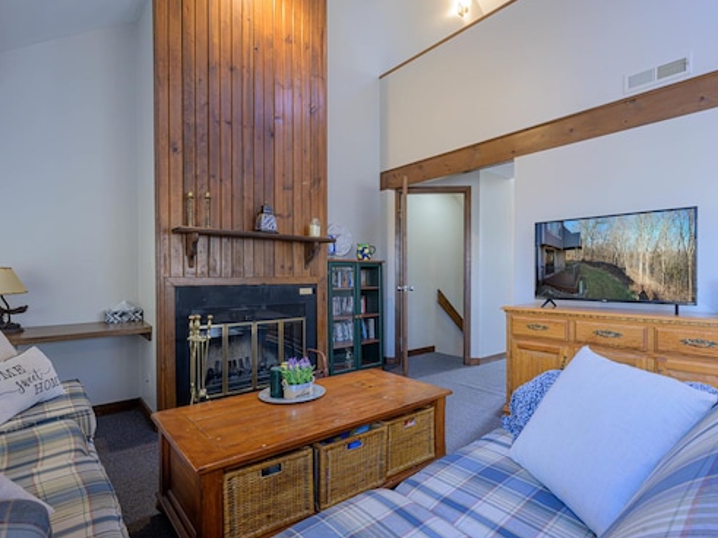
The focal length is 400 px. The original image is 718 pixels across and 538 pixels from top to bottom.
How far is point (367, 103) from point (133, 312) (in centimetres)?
344

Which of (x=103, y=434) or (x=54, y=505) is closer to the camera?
(x=54, y=505)

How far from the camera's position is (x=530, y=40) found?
10.8 feet

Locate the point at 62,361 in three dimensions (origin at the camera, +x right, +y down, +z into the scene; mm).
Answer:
(-2297, 731, 3350)

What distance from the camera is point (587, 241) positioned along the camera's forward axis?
278cm

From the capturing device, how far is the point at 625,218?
2574 millimetres

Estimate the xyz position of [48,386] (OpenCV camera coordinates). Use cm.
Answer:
(-152, 58, 212)

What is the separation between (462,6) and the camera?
5417 mm

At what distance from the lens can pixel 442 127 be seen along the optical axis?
4.17m

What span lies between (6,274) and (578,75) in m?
4.36

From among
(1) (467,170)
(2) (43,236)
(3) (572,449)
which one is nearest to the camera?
(3) (572,449)

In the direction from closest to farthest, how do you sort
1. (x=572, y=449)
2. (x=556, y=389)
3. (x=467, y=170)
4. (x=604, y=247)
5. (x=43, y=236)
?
1. (x=572, y=449)
2. (x=556, y=389)
3. (x=604, y=247)
4. (x=43, y=236)
5. (x=467, y=170)

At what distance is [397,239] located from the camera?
483 centimetres

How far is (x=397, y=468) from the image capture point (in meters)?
1.93

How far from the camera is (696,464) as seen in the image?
0.57 m

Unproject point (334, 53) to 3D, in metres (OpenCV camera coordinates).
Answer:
(-0.26, -2.50, 4.69)

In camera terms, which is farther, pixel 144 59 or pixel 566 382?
pixel 144 59

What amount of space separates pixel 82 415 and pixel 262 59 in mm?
2991

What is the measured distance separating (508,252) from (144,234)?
13.6ft

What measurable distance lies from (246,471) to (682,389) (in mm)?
1440

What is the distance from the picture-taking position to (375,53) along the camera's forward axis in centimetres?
493

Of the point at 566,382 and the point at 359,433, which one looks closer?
the point at 566,382

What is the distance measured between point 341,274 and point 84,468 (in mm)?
3058
